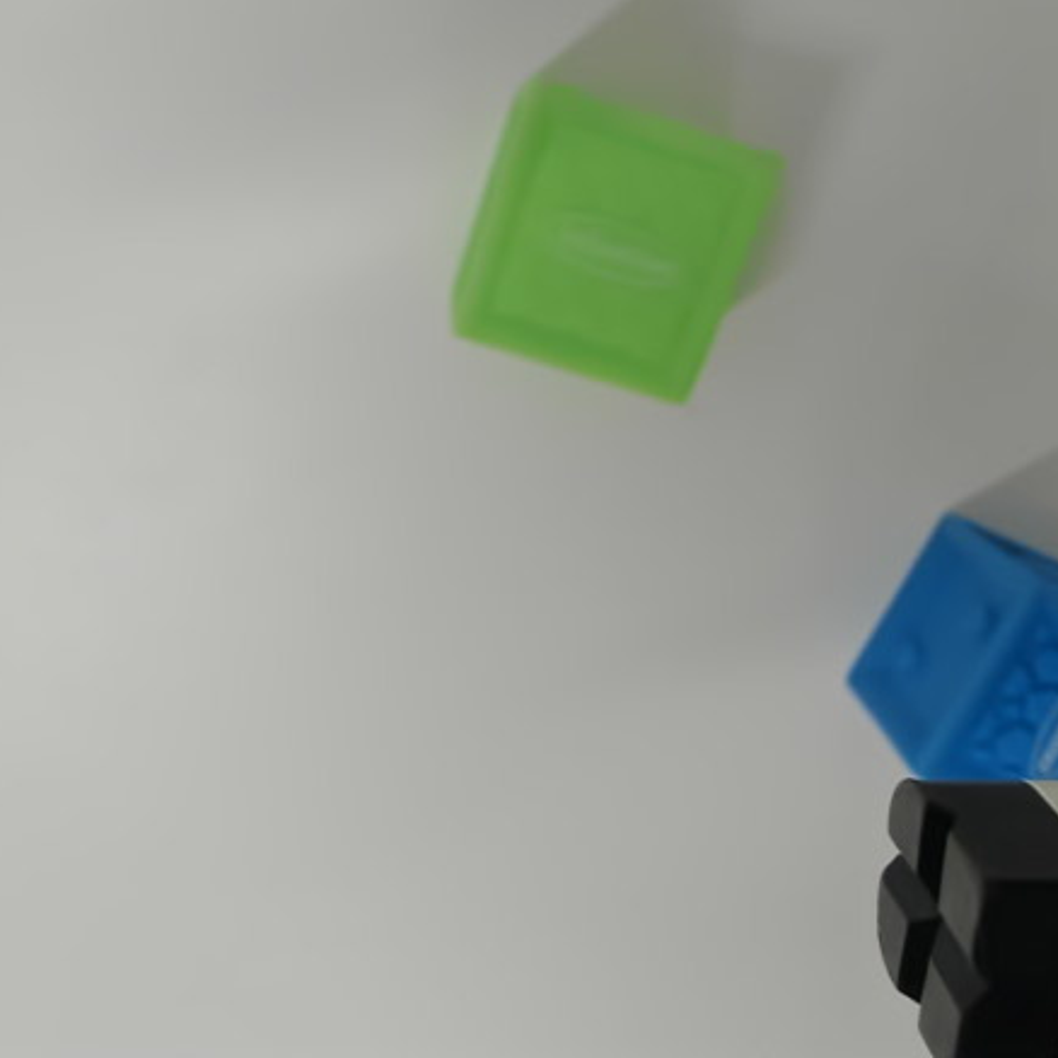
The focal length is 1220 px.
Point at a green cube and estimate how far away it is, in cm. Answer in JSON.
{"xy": [619, 218], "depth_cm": 25.6}
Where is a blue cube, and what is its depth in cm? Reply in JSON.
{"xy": [1006, 665], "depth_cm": 28.1}
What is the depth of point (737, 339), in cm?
31.1
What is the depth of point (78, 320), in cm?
31.4
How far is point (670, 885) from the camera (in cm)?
35.0
